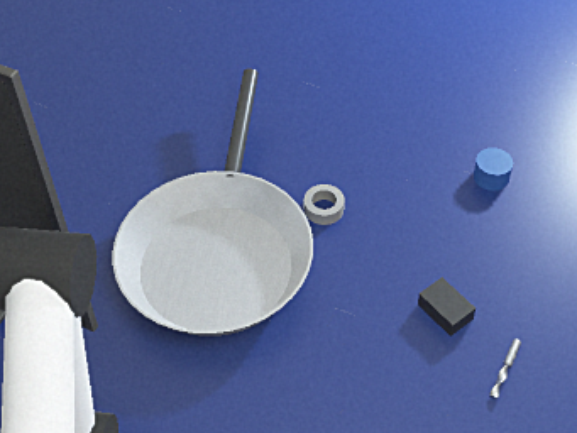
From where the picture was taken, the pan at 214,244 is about 1.18 metres away.
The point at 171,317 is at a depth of 1.11 metres.
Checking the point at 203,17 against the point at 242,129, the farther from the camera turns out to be the point at 203,17.
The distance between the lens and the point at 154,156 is 1.28 metres.
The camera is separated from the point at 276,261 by 1.16 metres.
